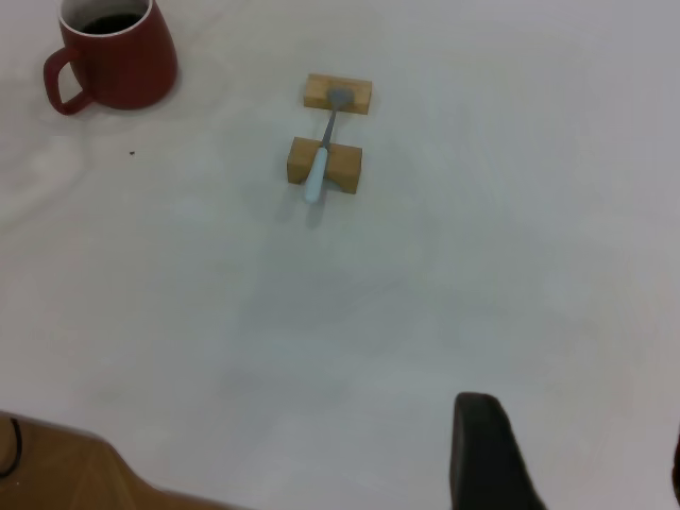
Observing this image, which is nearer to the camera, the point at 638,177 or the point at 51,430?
the point at 51,430

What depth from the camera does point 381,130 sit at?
0.60 meters

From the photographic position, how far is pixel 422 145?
59.0cm

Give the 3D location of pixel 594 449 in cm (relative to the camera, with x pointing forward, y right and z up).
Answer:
(46.2, 18.4, -13.4)

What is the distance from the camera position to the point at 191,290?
1.675 ft

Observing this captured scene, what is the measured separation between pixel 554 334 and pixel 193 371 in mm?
276

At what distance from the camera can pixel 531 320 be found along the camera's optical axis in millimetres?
509

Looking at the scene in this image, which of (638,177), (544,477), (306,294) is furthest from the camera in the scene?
(638,177)

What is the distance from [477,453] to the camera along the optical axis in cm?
10.1

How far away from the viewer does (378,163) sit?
0.58m

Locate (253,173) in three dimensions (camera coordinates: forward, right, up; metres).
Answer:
(0.567, -0.071, 0.076)

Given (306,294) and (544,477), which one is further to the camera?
(306,294)

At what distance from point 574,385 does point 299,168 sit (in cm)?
27.7

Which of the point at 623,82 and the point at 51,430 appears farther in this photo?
the point at 623,82

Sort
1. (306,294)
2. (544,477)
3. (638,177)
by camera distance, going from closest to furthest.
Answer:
(544,477), (306,294), (638,177)

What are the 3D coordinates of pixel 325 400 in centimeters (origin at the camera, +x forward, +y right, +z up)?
(47.2, -0.6, -10.2)

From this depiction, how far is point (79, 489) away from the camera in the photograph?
130.4 cm

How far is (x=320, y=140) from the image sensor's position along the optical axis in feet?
1.93

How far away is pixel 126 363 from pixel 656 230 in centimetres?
44.4

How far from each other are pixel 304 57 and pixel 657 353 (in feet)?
1.34

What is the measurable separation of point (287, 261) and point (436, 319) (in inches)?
5.03

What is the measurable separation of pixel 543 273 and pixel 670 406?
13.3 centimetres

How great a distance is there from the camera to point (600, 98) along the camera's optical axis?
2.047 ft
